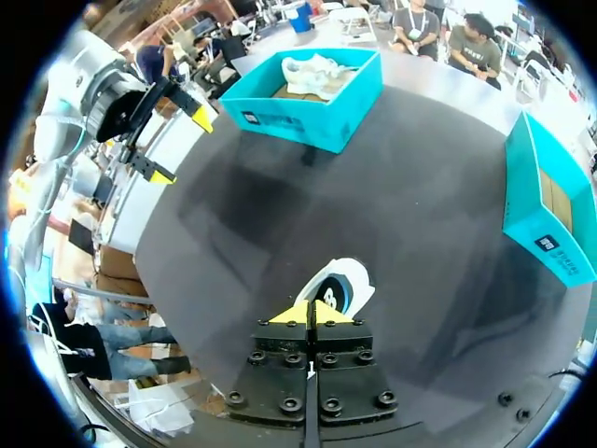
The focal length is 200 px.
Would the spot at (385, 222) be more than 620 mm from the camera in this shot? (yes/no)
No
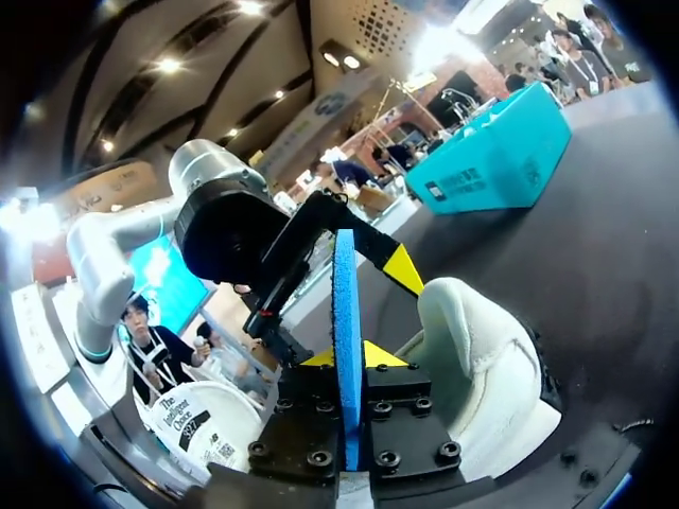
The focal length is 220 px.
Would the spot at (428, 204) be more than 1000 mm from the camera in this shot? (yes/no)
No
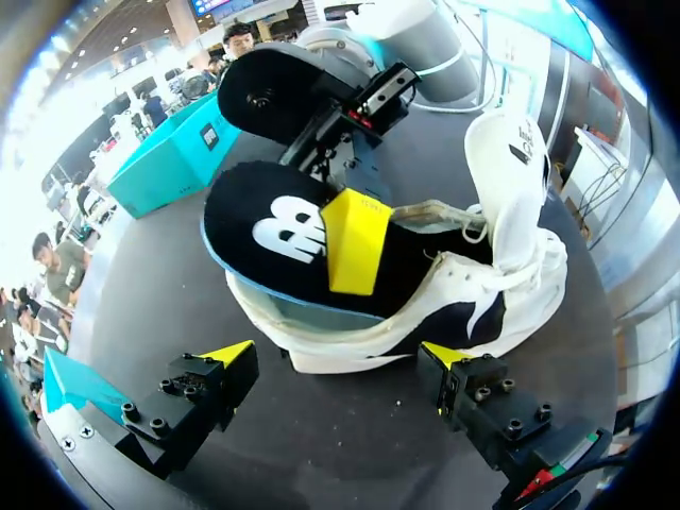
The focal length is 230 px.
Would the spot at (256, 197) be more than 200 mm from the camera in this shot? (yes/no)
No
